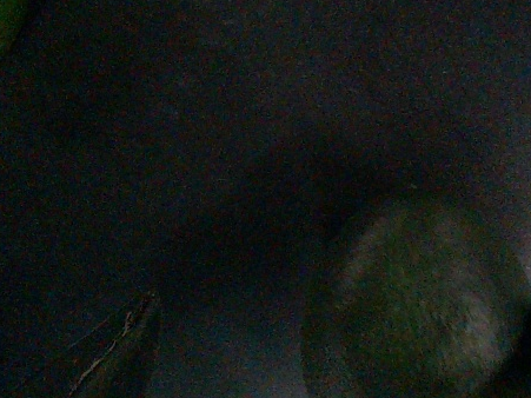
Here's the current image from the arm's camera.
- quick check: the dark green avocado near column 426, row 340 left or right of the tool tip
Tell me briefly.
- Should be right.
